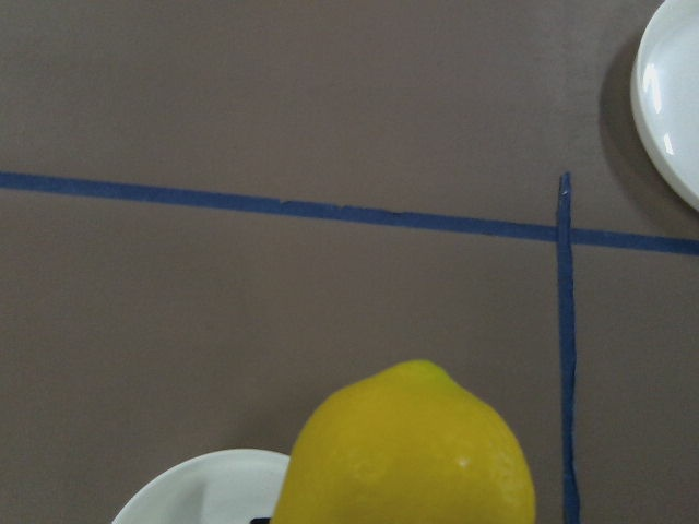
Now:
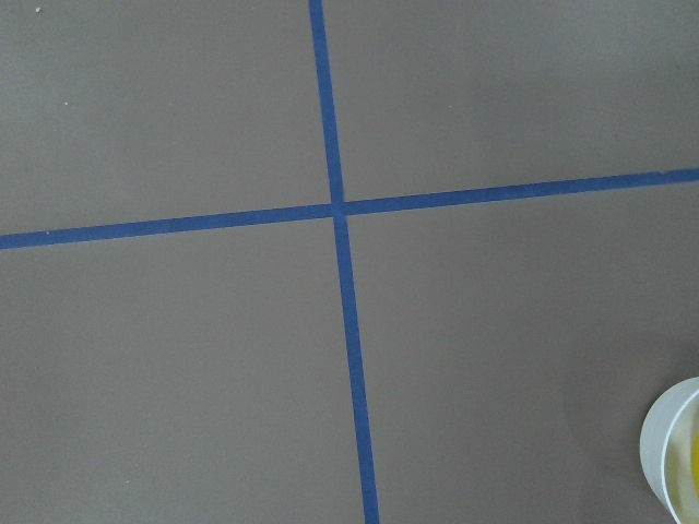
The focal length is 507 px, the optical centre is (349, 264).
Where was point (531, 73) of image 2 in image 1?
[150, 56]
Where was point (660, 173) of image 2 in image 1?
[277, 200]
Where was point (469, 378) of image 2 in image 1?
out of view
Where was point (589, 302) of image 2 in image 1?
[140, 345]
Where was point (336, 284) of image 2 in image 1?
out of view
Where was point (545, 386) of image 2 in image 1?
[47, 448]
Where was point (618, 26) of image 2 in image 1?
[270, 26]
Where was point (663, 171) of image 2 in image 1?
[281, 200]
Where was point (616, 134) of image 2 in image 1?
[234, 145]
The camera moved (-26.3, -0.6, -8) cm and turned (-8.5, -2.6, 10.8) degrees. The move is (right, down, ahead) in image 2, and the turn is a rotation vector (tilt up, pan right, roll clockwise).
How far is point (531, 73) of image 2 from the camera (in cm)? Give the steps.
Same point in image 1: (150, 56)
Lens distortion: small
Without the rotation = (150, 56) rotated by (8.5, 2.6, -10.8) degrees = (119, 10)
Shift in x = 119 - 531 = -412 px
Pixels from centre = 119 - 349 = -230 px
Depth = (focal length × move right - pixels from centre × move ahead) / shift = (507 × (-26.3) - (-230) × (-8)) / (-412) = (-13334.1 - 1840) / (-412) = -15174.1 / (-412) = 36.8 cm
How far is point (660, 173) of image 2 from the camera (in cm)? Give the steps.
Same point in image 1: (277, 200)
Lens distortion: small
Without the rotation = (277, 200) rotated by (8.5, 2.6, -10.8) degrees = (280, 136)
Shift in x = 280 - 660 = -380 px
Pixels from centre = 280 - 349 = -69 px
Depth = (focal length × move right - pixels from centre × move ahead) / shift = (507 × (-26.3) - (-69) × (-8)) / (-380) = (-13334.1 - 552) / (-380) = -13886.1 / (-380) = 36.5 cm
